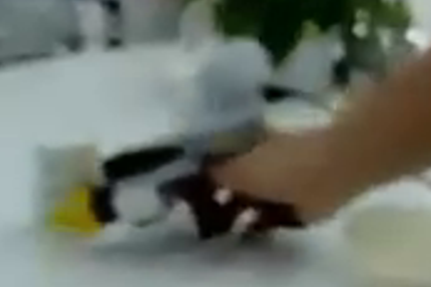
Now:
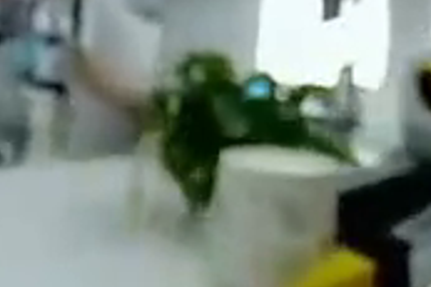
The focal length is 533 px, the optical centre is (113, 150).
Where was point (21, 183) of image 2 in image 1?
[74, 71]
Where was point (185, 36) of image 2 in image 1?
out of view
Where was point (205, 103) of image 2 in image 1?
out of view
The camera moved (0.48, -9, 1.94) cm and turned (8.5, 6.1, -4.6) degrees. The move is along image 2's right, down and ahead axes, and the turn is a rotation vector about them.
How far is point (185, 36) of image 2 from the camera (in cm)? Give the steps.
In image 1: out of view, so can't triangulate
Estimated depth: about 704.8 cm
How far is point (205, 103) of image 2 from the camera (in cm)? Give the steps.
In image 1: out of view, so can't triangulate
Estimated depth: about 79.5 cm
